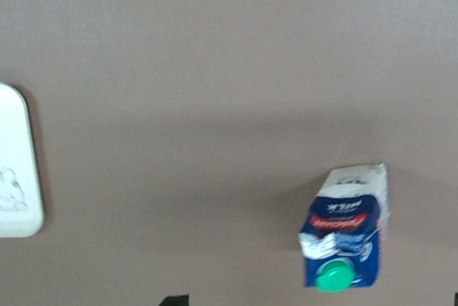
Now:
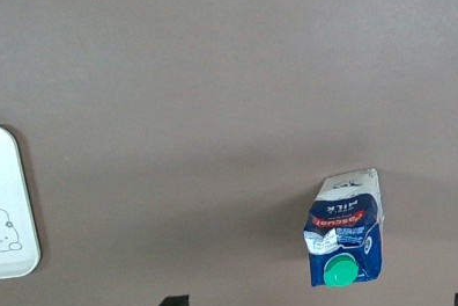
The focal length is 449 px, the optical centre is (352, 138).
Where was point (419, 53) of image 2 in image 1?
[442, 48]
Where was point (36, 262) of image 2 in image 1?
[40, 224]
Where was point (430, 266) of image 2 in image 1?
[432, 269]
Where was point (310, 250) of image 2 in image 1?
[305, 254]
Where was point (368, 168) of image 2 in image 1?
[377, 163]
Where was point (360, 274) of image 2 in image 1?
[355, 280]
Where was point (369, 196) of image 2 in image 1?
[373, 198]
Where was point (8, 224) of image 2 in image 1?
[15, 184]
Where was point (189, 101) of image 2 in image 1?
[199, 77]
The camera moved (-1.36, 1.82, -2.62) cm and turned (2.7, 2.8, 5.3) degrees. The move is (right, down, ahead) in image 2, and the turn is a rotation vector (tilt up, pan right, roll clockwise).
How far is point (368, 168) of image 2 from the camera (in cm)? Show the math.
Match in image 1: (377, 163)
Lens distortion: small
With the camera's turn undone = (377, 163) rotated by (-2.7, -2.8, -5.3) degrees = (358, 183)
Shift in y = 183 − 168 = 15 px
Pixels from centre = 183 − 138 = 45 px
Depth = (focal length × move down − pixels from centre × move ahead) / shift = (449 × 1.82 − 45 × (-2.62)) / 15 = (817.18 − (-117.9)) / 15 = 935.08 / 15 = 62.3 cm
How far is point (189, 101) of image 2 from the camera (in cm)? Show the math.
Match in image 1: (199, 77)
Lens distortion: small
With the camera's turn undone = (199, 77) rotated by (-2.7, -2.8, -5.3) degrees = (171, 113)
Shift in x = 171 − 189 = -18 px
Pixels from centre = 171 − 352 = -181 px
Depth = (focal length × move right − pixels from centre × move ahead) / shift = (449 × (-1.36) − (-181) × (-2.62)) / (-18) = (-610.64 − 474.22) / (-18) = -1084.86 / (-18) = 60.3 cm
